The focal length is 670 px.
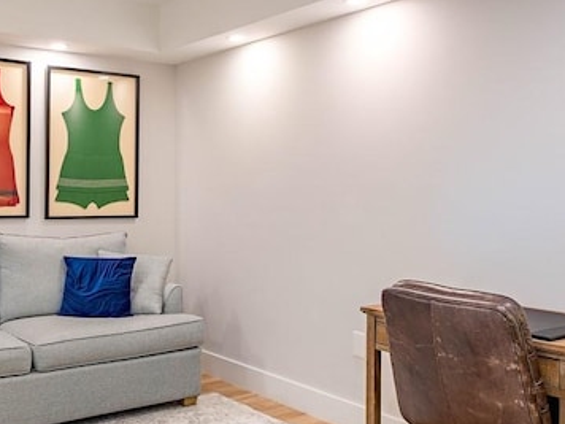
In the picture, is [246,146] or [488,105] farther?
[246,146]

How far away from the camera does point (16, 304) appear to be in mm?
3932

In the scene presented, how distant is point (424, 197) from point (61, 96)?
8.50 feet

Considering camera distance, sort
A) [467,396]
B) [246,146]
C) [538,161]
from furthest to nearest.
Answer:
1. [246,146]
2. [538,161]
3. [467,396]

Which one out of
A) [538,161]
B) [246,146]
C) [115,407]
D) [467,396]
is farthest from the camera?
[246,146]

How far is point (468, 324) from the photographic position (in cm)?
231

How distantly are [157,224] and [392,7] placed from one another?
2.44 metres

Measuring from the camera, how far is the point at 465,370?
2366 millimetres

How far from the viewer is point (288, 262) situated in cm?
418

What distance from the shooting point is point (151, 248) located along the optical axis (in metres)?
5.04

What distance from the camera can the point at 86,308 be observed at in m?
3.96

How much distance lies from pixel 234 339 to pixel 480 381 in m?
2.51

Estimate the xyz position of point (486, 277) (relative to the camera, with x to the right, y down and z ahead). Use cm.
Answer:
(91, 29, 319)

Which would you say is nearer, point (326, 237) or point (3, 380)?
point (3, 380)

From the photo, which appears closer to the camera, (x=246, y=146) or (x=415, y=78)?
(x=415, y=78)

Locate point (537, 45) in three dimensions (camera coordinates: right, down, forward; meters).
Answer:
(1.07, -0.71, 3.00)

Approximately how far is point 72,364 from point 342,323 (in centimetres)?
150

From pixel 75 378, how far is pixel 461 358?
2.10 meters

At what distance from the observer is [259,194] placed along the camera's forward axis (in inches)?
172

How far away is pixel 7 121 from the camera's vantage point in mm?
4260

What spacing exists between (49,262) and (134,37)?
5.42 ft

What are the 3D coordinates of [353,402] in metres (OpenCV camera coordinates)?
(0.38, 1.04, 3.77)

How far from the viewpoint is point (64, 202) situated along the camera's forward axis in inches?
180
